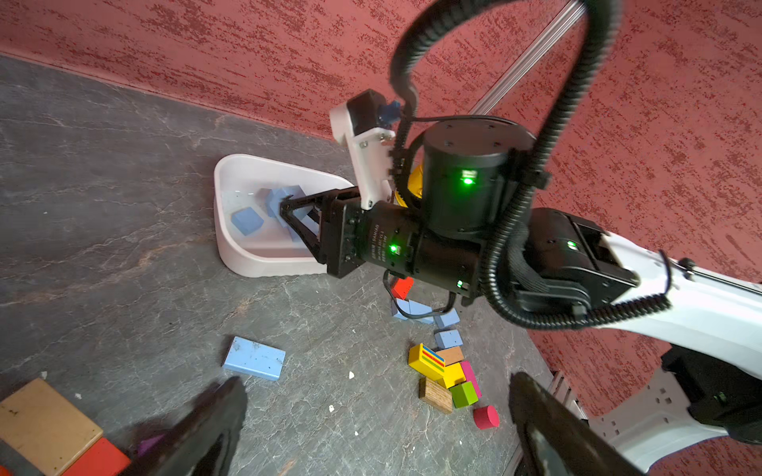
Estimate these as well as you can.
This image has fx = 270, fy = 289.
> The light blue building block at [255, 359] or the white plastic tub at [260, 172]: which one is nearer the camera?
the light blue building block
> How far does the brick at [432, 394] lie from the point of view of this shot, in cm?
42.3 centimeters
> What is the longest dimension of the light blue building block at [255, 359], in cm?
5.9 centimeters
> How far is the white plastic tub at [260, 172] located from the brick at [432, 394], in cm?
41.7 centimeters
